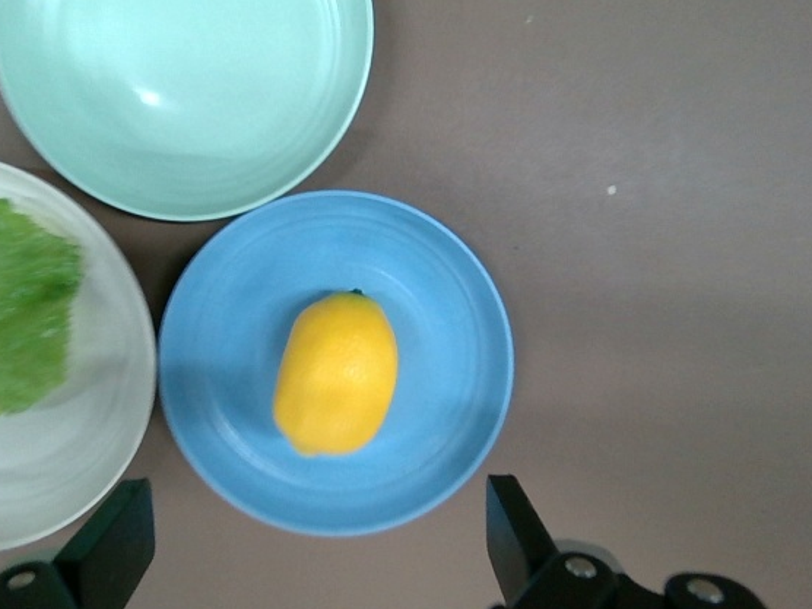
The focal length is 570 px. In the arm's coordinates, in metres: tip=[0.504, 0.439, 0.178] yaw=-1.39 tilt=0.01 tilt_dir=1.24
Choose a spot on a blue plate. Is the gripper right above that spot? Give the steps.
Blue plate: at (463, 294)
Where the gripper would land: (334, 377)
Error right in the image ≈ 0.071 m
Error up in the image ≈ 0.034 m
Image right, in the arm's axes = (cos(yaw), sin(yaw)) = (cos(-1.39), sin(-1.39)) = (0.180, -0.984)
Image up, in the arm's axes = (-sin(yaw), cos(yaw)) = (0.984, 0.180)
Move = error right * image right + error up * image up = 0.071 * (0.180, -0.984) + 0.034 * (0.984, 0.180) = (0.046, -0.064) m
Target = tip + move = (0.504, 0.439) + (0.046, -0.064) = (0.550, 0.375) m
Distance to move = sqrt(0.046^2 + (-0.064)^2) = 0.079 m
Lined up (within 0.02 m)? 0.079 >= 0.02, so no
